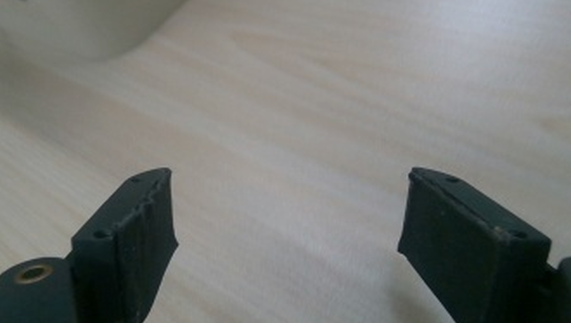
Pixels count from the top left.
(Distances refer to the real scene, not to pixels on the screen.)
Question: distance from the spot at <291, 154> to the spot at <26, 251>? Use a full sentence.
Answer: The direct distance between the spot at <291, 154> and the spot at <26, 251> works out to 0.123 metres.

Question: Camera distance of the spot at <338, 50>? Use a full sentence.
Answer: The z-distance from the camera to the spot at <338, 50> is 0.191 metres.

Question: Roughly how far is the spot at <121, 12> from the spot at <256, 151> in the actual scene? Use a full sentence.
Answer: The spot at <256, 151> lies at a distance from the spot at <121, 12> of about 0.111 metres.

